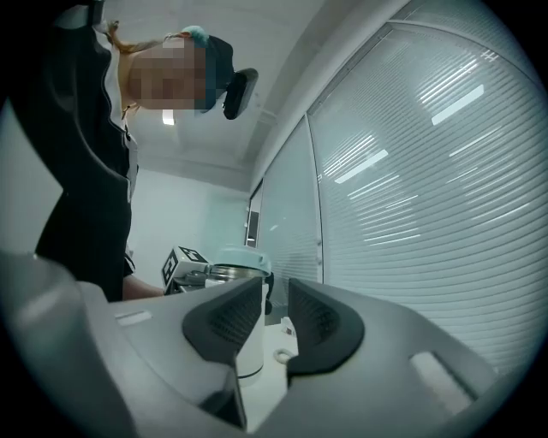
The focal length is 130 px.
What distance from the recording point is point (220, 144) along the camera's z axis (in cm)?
256.8

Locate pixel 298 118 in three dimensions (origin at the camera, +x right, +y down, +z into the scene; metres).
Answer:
(0.230, -1.047, 1.152)

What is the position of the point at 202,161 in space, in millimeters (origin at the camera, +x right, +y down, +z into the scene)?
(-1665, -1283, 2548)

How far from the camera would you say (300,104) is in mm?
1163

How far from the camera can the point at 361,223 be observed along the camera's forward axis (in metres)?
0.452

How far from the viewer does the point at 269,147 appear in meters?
1.997

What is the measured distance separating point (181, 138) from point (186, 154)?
0.379 metres

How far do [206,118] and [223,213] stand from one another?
1909mm

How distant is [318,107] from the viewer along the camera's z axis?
863 mm

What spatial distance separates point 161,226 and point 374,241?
9.155 ft

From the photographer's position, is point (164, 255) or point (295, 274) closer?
point (295, 274)

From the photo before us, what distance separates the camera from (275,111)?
1880mm

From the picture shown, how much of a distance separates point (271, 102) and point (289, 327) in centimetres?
269.9

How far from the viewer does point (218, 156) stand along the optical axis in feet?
9.046

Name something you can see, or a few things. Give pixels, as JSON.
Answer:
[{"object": "white slatted blinds", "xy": [428, 170]}]

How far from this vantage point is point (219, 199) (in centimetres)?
245.2

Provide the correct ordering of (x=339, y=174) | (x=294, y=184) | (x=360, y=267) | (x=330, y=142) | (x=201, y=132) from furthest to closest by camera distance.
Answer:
(x=201, y=132), (x=294, y=184), (x=330, y=142), (x=339, y=174), (x=360, y=267)

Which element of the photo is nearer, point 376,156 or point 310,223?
point 376,156
